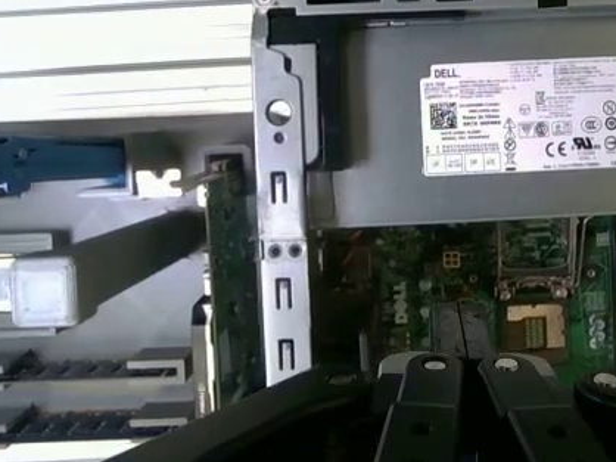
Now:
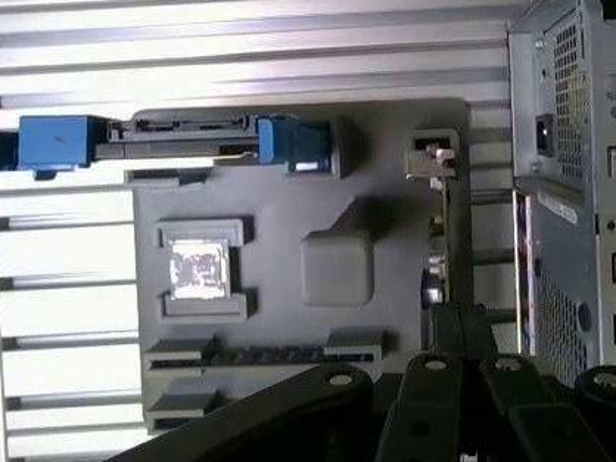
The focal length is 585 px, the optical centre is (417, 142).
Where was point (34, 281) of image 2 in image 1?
out of view
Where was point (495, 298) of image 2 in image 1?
hidden
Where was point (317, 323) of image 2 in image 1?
[129, 338]
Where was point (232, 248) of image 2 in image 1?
hidden
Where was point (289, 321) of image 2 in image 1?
[102, 334]
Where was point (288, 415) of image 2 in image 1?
on the gripper
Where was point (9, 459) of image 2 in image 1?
out of view
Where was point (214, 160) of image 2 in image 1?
out of view
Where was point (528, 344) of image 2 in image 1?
hidden
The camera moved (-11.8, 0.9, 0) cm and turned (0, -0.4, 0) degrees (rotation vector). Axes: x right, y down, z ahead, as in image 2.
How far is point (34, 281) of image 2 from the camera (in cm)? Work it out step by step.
Match in image 1: out of view, so can't triangulate
Depth by eye ≈ 37.9 cm
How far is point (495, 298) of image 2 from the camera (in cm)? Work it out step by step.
Match in image 1: hidden, so can't triangulate
Depth by eye ≈ 38.0 cm
